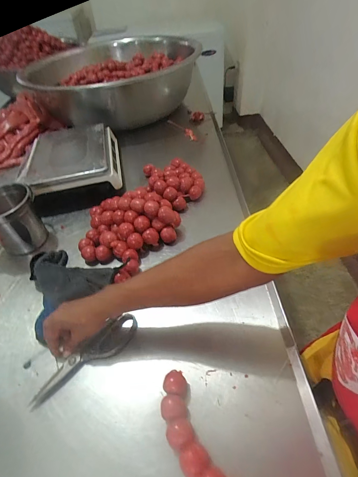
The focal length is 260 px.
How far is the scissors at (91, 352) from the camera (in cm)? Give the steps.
Edge pixels: (30, 410), (135, 319)
Physical size parallel to the image plane ≈ 24.1 cm
Size in pixels = √((135 − 30)² + (410 − 319)²) = 139 px
Distance from the camera = focal length × physical size ÷ size in pixels = 260 × 24.1 ÷ 139 = 45.1 cm
